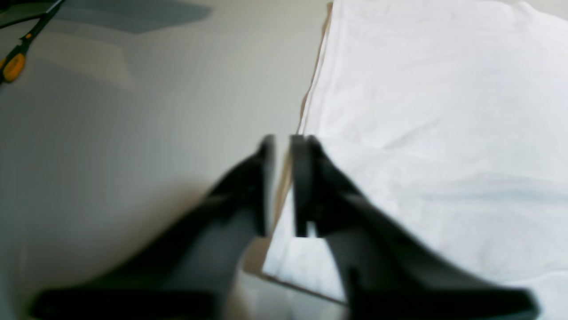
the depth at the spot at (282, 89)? About 0.249 m.
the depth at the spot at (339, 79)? About 0.244 m.
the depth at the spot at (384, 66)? About 0.245 m.
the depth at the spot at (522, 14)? About 0.257 m.
